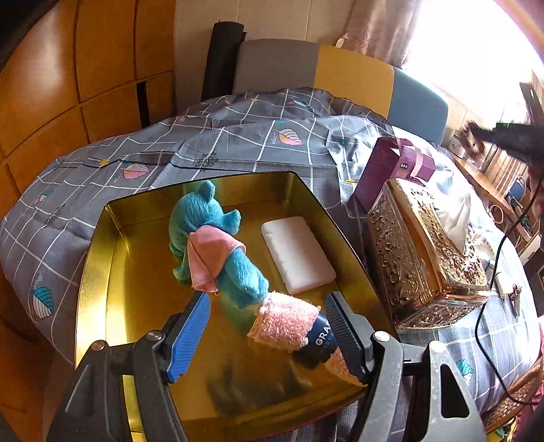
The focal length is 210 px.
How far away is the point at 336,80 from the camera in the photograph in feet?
2.357

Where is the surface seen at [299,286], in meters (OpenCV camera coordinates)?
(0.033, 0.051, 0.211)

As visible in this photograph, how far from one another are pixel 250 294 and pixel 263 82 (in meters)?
0.989

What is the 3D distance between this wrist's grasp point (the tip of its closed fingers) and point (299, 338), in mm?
53

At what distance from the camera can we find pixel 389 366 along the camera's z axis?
5.3 cm

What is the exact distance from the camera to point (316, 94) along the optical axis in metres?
0.737

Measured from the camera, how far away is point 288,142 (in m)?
0.476

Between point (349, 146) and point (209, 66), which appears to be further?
point (209, 66)

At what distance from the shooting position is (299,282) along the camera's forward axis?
0.696 ft

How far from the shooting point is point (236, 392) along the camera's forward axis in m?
0.149

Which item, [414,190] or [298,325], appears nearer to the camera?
[298,325]

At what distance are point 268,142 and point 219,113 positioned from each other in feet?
0.699

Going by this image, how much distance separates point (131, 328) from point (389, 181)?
0.349 meters

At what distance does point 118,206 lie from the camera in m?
0.232

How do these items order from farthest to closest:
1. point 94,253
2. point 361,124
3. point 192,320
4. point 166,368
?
point 361,124 > point 94,253 > point 192,320 > point 166,368

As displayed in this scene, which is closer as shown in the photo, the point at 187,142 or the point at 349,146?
the point at 187,142

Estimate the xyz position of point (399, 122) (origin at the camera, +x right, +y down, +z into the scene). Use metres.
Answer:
(0.643, -0.559, 0.753)

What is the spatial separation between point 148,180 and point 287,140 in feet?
1.099

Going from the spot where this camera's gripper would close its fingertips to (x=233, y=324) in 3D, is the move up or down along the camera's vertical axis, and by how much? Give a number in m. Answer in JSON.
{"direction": "down", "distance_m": 0.052}

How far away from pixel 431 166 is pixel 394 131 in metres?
0.092

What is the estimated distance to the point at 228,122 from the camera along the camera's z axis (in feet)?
1.668

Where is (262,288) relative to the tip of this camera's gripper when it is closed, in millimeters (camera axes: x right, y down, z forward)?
(-3, 6, 34)

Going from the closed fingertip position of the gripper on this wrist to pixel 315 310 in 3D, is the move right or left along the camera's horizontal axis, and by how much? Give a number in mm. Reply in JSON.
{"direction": "right", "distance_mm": 41}

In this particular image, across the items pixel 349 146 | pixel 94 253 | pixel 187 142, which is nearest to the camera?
pixel 94 253

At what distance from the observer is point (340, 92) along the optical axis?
748 millimetres

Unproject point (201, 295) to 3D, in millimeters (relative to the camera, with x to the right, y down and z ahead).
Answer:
(-36, 32, 107)

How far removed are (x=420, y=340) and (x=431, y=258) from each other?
12.3cm
